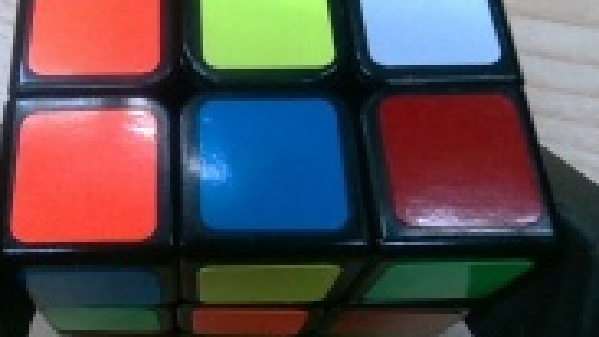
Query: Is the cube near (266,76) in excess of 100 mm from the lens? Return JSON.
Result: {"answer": false}
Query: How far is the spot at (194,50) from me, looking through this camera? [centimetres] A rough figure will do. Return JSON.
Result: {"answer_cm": 7}
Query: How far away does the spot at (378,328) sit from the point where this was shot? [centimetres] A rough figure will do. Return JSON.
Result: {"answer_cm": 9}
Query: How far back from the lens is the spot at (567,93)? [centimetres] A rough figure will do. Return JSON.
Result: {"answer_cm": 15}
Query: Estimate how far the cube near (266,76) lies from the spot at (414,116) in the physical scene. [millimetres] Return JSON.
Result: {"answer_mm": 14}
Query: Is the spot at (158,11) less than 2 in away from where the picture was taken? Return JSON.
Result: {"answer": false}
